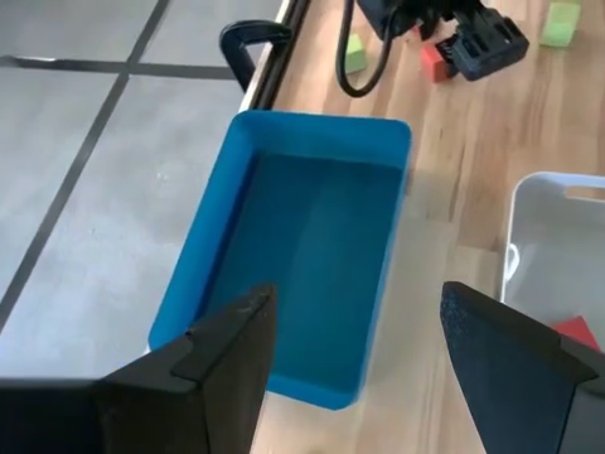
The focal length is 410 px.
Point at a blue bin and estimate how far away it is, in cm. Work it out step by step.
Location: (300, 252)
Edge pixels: (195, 215), (385, 271)
Span in pixels = √((385 − 195)² + (271 − 215)²) = 198 px
Actual span ≈ 18.7 cm
Distance from the camera = focal length × actual span / span in pixels = 410 × 18.7 / 198 = 38.7 cm
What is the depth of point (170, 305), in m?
0.365
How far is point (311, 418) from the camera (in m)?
0.354
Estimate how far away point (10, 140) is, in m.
1.897
